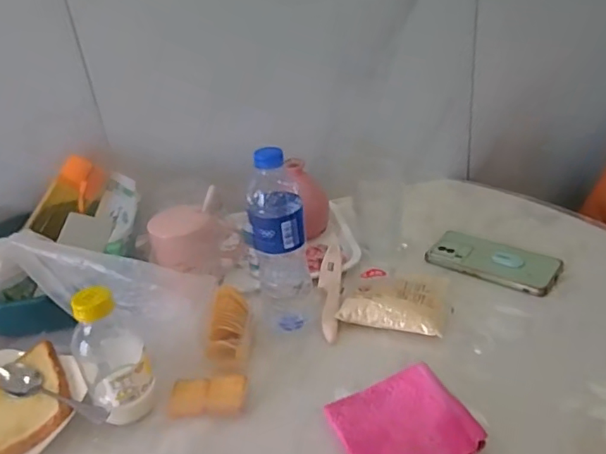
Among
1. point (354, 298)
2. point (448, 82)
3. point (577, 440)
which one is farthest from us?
point (448, 82)

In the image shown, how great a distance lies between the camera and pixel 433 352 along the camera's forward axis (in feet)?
1.956

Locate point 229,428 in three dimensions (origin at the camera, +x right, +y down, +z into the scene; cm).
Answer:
(-7.4, 20.3, 54.5)

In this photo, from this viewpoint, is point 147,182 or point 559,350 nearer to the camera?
point 559,350

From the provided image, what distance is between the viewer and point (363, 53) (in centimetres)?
82.5

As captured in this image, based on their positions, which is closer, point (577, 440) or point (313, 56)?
point (577, 440)

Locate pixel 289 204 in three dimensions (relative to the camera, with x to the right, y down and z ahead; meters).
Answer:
(-0.014, -0.024, 0.573)

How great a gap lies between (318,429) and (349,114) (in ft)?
1.668

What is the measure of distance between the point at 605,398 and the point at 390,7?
1.916 ft

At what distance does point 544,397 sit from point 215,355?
0.341 m

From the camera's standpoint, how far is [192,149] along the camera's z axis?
852 millimetres

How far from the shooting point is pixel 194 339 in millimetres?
597

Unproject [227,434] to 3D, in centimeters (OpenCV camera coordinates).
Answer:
(-7.6, 20.7, 54.0)

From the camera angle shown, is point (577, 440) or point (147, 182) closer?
point (577, 440)

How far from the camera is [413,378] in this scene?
21.53 inches

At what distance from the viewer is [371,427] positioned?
512 millimetres

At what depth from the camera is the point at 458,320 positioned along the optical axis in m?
0.632

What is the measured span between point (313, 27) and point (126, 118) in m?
0.312

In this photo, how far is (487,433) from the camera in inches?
19.41

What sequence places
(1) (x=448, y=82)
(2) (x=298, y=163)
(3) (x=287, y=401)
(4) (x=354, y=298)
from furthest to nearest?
(1) (x=448, y=82) → (2) (x=298, y=163) → (4) (x=354, y=298) → (3) (x=287, y=401)

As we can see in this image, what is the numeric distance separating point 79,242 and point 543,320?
61.3 cm

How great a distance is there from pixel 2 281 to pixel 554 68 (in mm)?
882

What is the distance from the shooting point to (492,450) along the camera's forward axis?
1.574 ft
